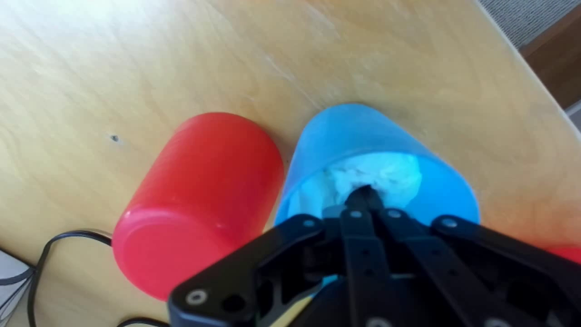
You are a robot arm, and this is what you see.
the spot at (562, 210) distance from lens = 21.1 cm
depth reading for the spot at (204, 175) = 14.5 cm
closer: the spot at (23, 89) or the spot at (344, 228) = the spot at (344, 228)
